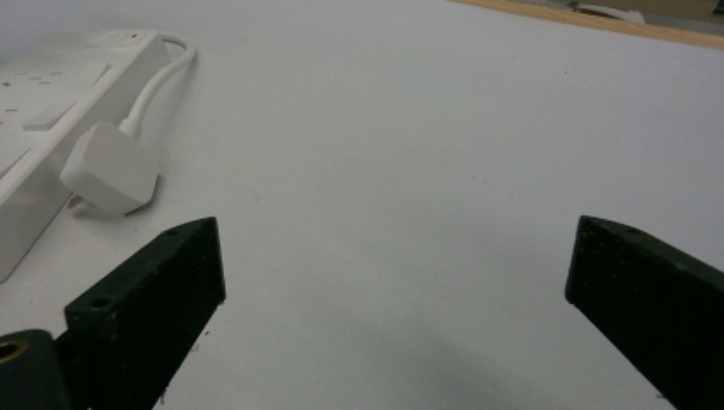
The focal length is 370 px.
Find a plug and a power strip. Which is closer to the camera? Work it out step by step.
Plug: pixel (110, 175), depth ≈ 16.6 cm
Power strip: pixel (70, 84), depth ≈ 22.7 cm
Comparison: 16.6 < 22.7
Answer: plug
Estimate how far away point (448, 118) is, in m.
0.23
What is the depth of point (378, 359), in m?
0.13
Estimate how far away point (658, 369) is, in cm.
6.5
